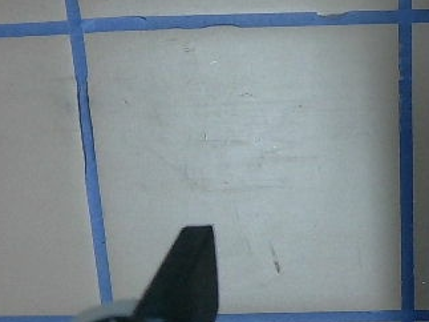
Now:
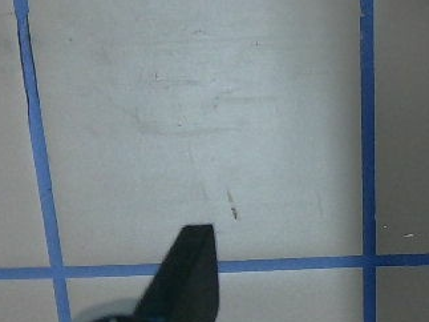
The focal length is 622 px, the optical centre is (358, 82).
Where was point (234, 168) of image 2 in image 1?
[277, 224]
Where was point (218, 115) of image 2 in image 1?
[262, 173]
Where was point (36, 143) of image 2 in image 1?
[92, 198]
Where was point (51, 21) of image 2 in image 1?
[108, 85]
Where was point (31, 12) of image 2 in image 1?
[90, 77]
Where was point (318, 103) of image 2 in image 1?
[358, 162]
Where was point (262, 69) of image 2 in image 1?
[305, 130]
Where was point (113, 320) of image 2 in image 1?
on the gripper
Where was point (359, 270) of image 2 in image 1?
out of view
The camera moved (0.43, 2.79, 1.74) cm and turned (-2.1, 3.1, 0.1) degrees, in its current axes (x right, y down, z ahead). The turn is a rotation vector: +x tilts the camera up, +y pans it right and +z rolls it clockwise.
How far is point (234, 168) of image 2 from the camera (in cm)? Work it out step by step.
Same point in image 1: (277, 224)
Lens distortion: small
With the camera's turn undone = (277, 224) rotated by (2.1, -3.1, -0.1) degrees = (243, 201)
Shift in y = 201 - 168 = 33 px
Pixels from centre = 201 - 82 = 119 px
Depth = (focal length · move down - pixels from centre · move ahead) / shift = (622 · 2.79 - 119 · 1.74) / 33 = (1735.38 - 207.06) / 33 = 1528.32 / 33 = 46.3 cm
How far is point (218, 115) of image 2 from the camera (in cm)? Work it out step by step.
Same point in image 1: (262, 173)
Lens distortion: small
With the camera's turn undone = (262, 173) rotated by (2.1, -3.1, -0.1) degrees = (228, 151)
Shift in y = 151 - 115 = 36 px
Pixels from centre = 151 - 82 = 69 px
Depth = (focal length · move down - pixels from centre · move ahead) / shift = (622 · 2.79 - 69 · 1.74) / 36 = (1735.38 - 120.06) / 36 = 1615.32 / 36 = 44.9 cm
